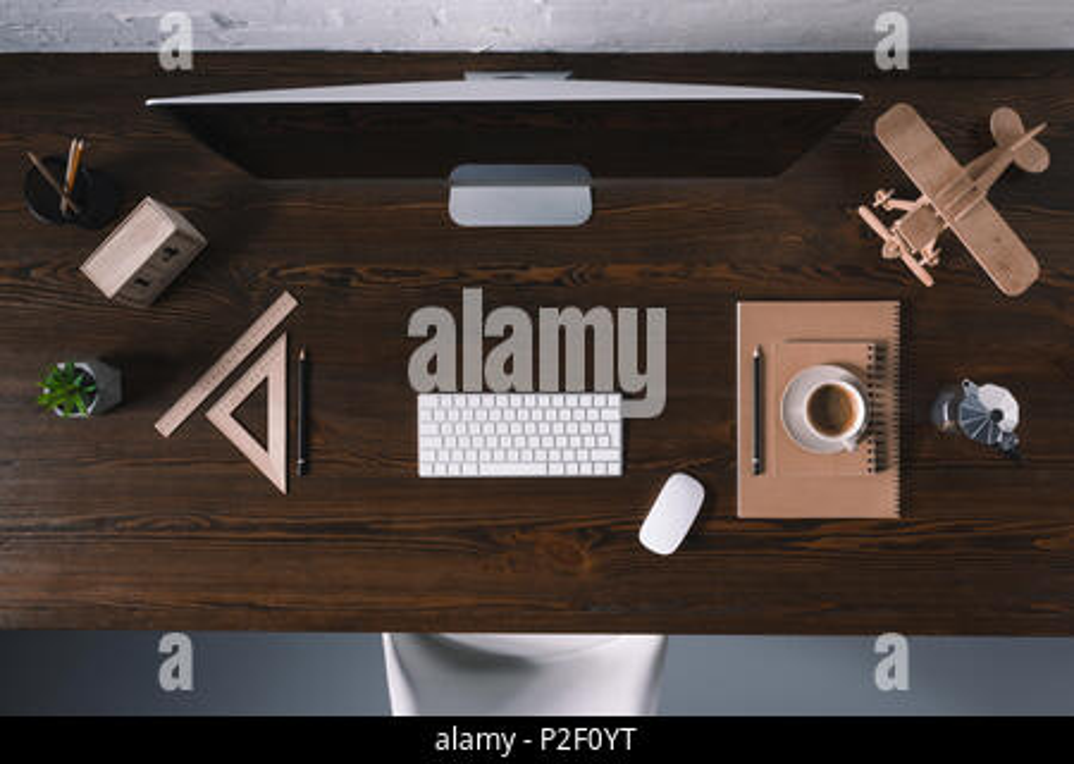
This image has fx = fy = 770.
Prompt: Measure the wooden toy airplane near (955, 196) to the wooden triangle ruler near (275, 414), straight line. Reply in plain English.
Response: About 89.3 centimeters apart.

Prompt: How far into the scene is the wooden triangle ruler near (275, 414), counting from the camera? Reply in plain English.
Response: The depth is 99.8 centimeters.

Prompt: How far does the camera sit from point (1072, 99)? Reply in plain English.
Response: Point (1072, 99) sits about 99.1 centimeters away.

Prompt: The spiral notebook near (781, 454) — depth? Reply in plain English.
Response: 98.8 centimeters from the camera.

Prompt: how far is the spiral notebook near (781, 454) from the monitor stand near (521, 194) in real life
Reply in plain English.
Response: Just about 47.3 centimeters.

